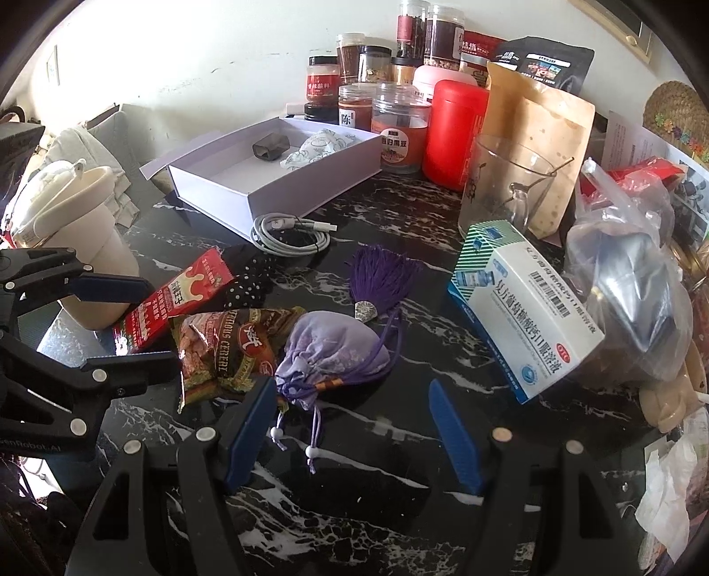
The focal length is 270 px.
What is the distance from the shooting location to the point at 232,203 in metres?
0.234

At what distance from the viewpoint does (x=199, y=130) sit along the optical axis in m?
0.629

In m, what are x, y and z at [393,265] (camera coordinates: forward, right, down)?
(0.243, 0.034, -0.033)

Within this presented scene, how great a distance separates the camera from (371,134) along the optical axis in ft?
1.077

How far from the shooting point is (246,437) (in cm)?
7.4

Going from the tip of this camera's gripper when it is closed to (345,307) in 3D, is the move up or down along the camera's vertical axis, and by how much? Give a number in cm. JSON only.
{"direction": "up", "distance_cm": 3.2}

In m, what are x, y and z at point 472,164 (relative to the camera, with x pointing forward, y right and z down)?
(0.214, 0.110, -0.129)

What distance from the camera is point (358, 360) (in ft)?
0.498

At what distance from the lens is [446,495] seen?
12.7cm

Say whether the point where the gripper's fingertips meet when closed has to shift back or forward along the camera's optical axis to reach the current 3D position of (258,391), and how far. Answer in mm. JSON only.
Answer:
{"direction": "back", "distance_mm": 34}

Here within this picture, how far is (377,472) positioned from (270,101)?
757 mm

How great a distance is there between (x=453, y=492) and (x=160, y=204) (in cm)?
50.1

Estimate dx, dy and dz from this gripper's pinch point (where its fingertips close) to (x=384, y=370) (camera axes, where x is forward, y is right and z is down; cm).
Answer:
(4.4, 1.8, 0.9)

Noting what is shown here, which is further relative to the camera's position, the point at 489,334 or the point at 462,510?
the point at 489,334

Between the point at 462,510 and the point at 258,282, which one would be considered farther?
the point at 258,282

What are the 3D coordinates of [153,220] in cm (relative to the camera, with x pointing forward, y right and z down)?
(29.9, -29.2, -11.7)

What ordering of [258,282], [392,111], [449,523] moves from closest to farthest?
1. [449,523]
2. [258,282]
3. [392,111]

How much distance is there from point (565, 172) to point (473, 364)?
0.759ft

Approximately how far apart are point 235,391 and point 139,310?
0.454ft

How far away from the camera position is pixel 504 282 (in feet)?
0.520

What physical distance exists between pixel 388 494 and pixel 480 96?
1.286ft

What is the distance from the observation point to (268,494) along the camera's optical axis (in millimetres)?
125

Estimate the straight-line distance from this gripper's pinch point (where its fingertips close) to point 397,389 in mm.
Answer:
56

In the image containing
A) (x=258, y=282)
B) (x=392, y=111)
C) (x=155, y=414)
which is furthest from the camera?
(x=392, y=111)

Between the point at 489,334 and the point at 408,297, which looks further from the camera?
the point at 408,297

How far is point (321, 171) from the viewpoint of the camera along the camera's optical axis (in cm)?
27.1

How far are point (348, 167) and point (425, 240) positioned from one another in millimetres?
134
